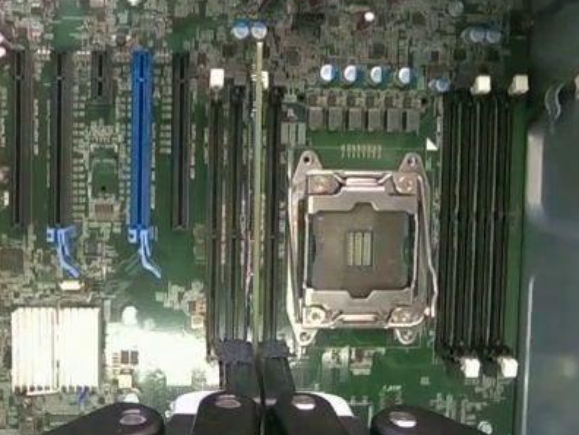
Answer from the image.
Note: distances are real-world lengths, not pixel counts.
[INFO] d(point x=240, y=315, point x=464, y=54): 0.184 m
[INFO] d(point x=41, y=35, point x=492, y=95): 0.236 m
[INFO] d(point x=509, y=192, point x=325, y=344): 0.129 m
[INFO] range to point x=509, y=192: 0.324 m
